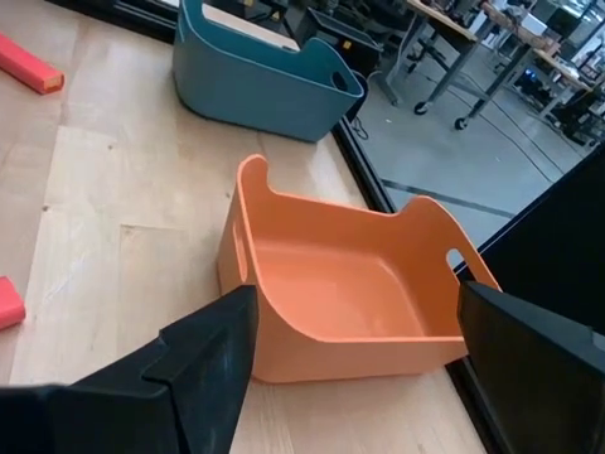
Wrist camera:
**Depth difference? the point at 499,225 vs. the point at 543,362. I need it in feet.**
8.9

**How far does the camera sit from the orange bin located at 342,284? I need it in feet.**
1.1

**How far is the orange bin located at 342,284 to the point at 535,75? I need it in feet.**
19.3

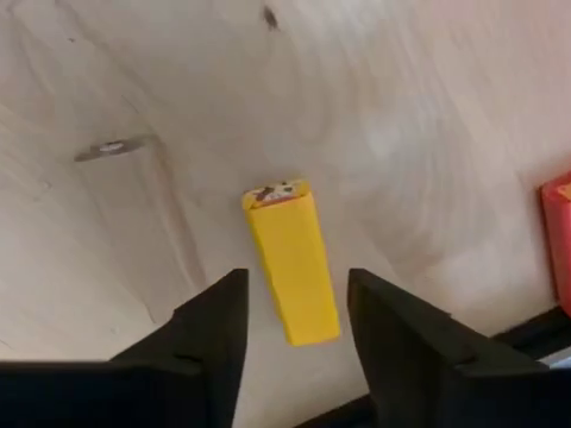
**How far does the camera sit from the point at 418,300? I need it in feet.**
0.3

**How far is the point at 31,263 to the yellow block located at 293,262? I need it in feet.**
0.3

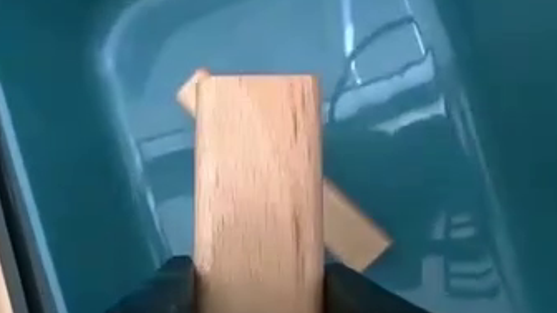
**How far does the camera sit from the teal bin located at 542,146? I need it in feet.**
0.5

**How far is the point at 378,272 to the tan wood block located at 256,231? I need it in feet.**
0.3

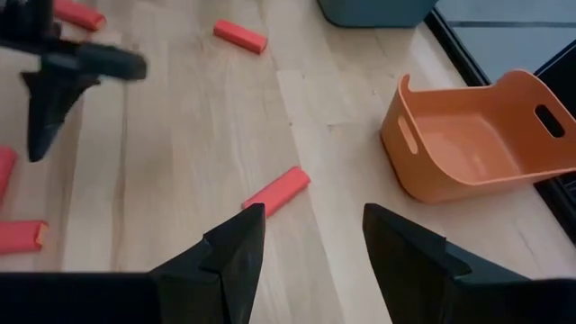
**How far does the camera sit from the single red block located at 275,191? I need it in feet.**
1.0

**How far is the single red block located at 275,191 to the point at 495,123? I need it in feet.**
1.1

